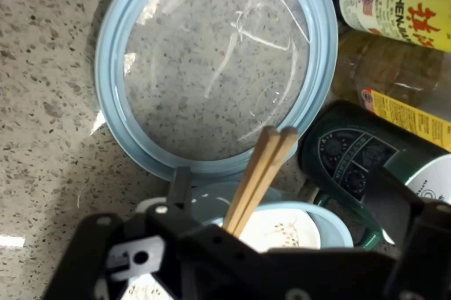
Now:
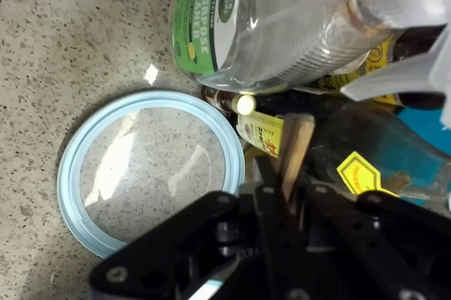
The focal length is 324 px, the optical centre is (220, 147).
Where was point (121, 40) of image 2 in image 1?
out of view
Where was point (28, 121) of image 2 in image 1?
out of view
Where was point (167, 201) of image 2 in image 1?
[233, 106]
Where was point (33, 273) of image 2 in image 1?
[67, 192]
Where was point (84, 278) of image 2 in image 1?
[130, 200]
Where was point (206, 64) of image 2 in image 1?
out of view
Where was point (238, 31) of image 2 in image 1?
out of view
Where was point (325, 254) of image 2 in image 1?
on the gripper
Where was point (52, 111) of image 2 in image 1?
out of view
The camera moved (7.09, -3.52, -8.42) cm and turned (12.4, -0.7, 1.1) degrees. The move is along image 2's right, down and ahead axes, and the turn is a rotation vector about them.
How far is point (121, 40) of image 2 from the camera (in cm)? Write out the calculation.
Match in image 1: out of view, so can't triangulate
Depth by eye ≈ 29.0 cm
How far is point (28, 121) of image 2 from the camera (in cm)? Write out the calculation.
Match in image 1: out of view, so can't triangulate
Depth by eye ≈ 27.9 cm
